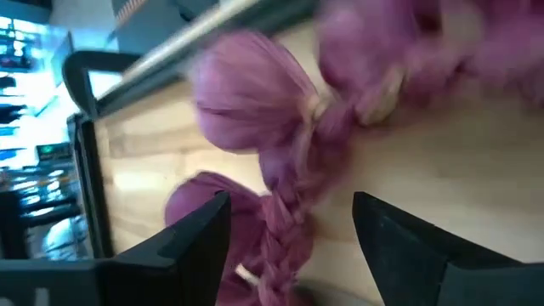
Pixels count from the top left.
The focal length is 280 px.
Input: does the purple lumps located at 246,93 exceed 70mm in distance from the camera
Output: Yes.
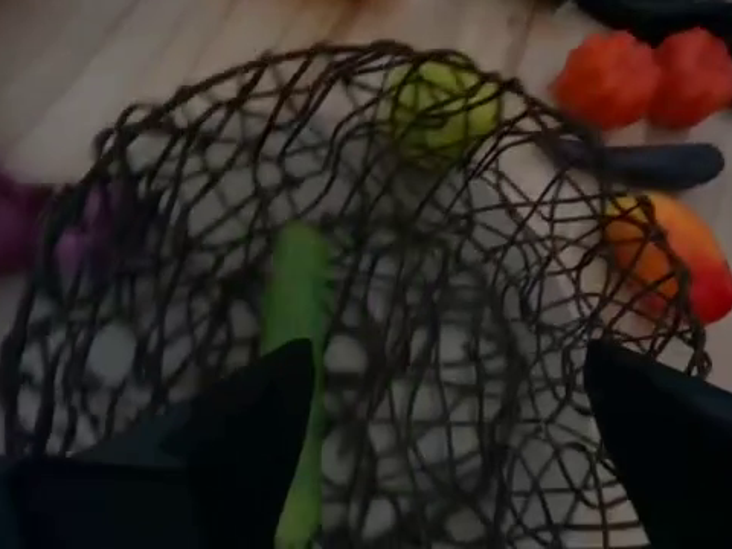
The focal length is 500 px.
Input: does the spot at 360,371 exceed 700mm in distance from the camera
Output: No.
